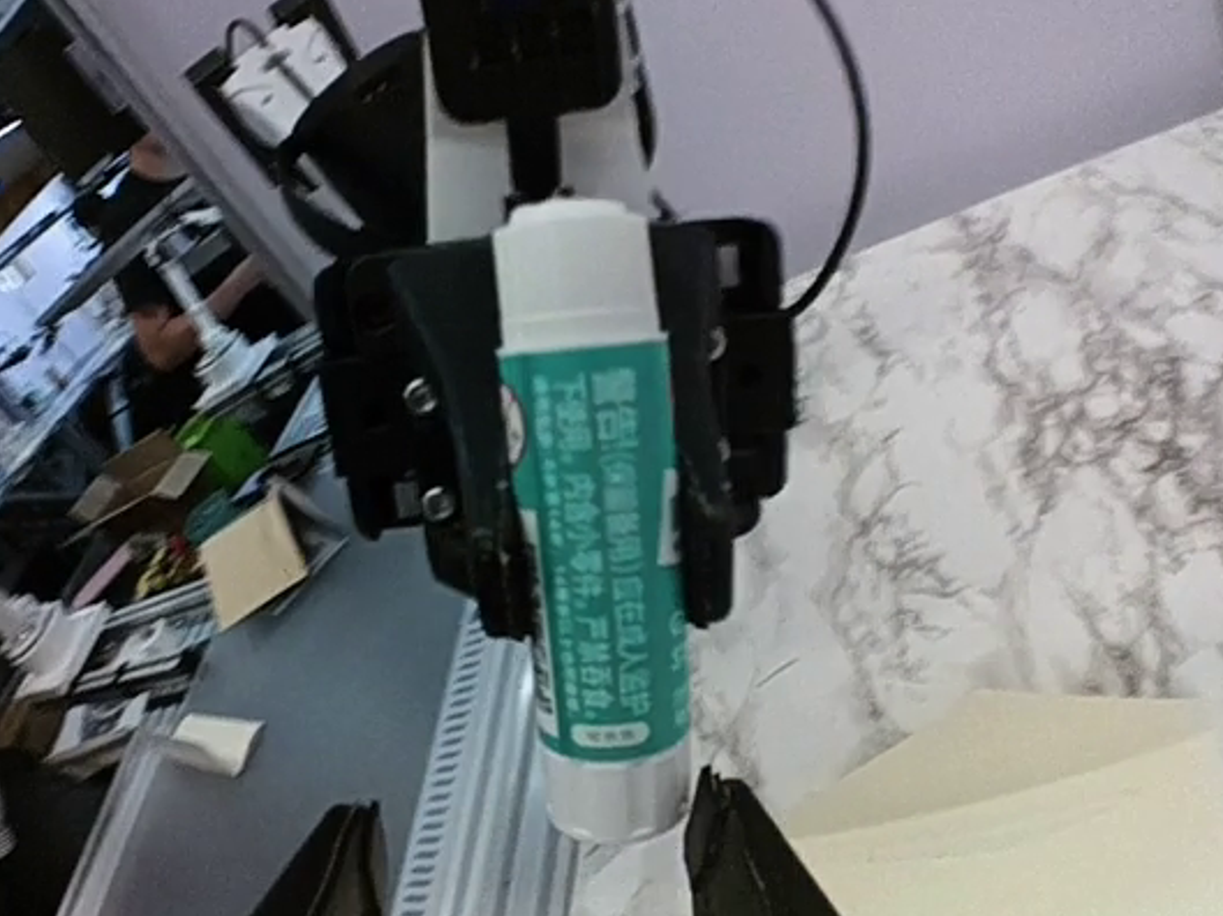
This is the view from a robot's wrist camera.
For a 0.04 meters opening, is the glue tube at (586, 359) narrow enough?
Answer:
yep
